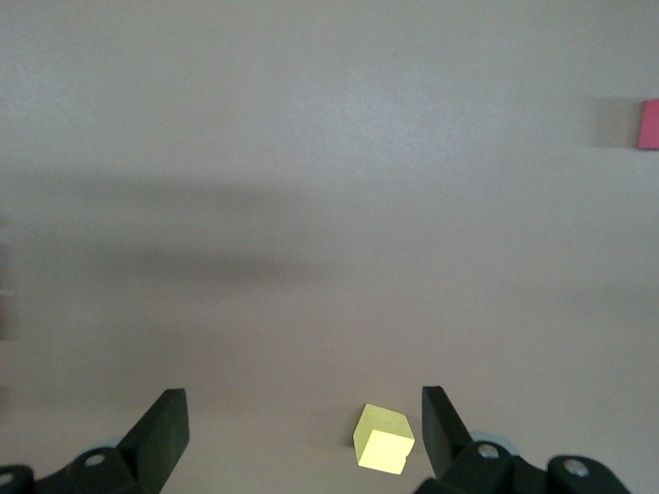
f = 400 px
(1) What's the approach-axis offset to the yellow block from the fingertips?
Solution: Approx. 34.1cm.
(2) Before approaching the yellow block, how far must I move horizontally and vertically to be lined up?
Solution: It needs 8.3cm to the right and 23.9cm down.
